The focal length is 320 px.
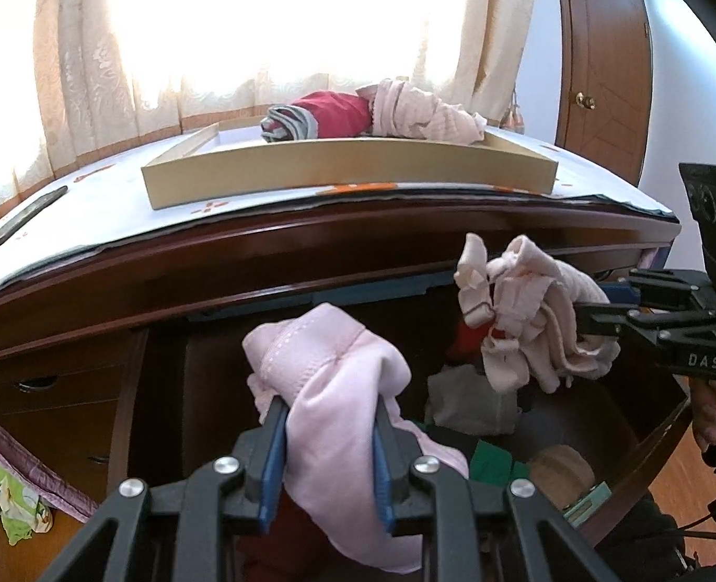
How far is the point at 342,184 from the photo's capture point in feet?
0.547

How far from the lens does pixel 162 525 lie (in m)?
0.051

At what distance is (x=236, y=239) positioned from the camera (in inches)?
5.76

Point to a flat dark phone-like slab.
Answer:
[21,219]

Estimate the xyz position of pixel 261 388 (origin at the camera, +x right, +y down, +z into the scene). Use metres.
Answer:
(-0.036, 0.036, 0.113)

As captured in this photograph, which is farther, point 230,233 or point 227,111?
point 227,111

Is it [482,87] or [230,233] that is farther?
[482,87]

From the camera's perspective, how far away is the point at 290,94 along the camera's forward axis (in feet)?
1.820

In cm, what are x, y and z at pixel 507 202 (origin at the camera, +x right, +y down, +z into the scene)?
(9.8, -6.0, 18.9)

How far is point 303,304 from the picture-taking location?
30.8 centimetres

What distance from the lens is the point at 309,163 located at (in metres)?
0.155

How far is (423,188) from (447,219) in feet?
0.074

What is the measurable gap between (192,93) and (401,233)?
58.0 cm

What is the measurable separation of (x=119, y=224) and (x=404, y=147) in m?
0.158

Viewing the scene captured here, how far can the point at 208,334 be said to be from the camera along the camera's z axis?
0.265 metres

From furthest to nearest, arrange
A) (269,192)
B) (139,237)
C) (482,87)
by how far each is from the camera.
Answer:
(482,87) → (269,192) → (139,237)

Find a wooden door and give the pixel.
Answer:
(603, 72)

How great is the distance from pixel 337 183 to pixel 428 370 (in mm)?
169

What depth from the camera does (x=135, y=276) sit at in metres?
0.132
